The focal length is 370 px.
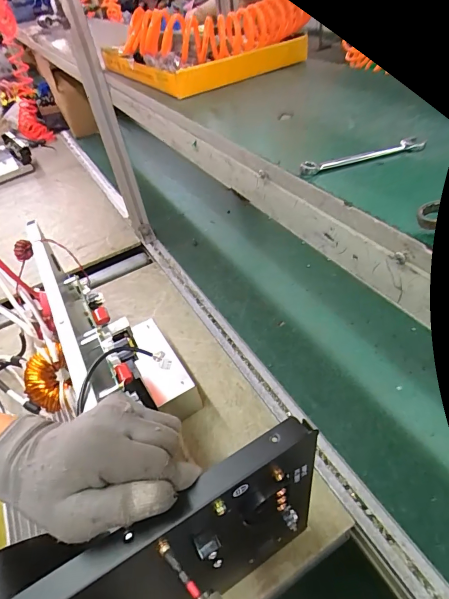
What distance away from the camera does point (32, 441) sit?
271 millimetres

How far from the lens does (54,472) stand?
0.23m

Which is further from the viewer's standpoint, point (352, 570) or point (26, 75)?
point (26, 75)

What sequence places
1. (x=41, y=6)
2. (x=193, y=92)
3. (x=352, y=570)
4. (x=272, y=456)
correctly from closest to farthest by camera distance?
1. (x=272, y=456)
2. (x=193, y=92)
3. (x=352, y=570)
4. (x=41, y=6)

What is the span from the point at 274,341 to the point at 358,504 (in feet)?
0.99

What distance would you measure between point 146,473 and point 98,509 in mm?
34

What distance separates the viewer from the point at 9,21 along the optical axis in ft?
4.70

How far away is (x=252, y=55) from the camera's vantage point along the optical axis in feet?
2.09

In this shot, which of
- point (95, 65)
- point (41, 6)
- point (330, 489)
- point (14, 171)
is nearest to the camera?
point (330, 489)

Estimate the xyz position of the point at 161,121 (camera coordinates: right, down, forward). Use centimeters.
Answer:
(-10.4, -29.4, 60.3)

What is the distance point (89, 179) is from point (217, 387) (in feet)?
3.57

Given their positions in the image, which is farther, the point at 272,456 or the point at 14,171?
the point at 14,171

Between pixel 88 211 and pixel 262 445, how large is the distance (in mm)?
1122

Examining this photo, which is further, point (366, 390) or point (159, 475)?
point (366, 390)

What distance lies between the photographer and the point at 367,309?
29.84 inches

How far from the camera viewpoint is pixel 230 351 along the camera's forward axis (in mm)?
724

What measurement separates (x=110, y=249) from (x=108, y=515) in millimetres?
901

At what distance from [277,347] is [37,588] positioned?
1.738ft

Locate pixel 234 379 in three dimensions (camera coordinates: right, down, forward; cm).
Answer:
(1.9, 14.7, 67.1)

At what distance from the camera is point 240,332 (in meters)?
0.76

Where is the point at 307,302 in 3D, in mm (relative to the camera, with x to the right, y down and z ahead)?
(179, 7, 792)

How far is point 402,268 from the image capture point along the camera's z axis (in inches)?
10.79

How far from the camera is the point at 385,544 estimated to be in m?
0.47
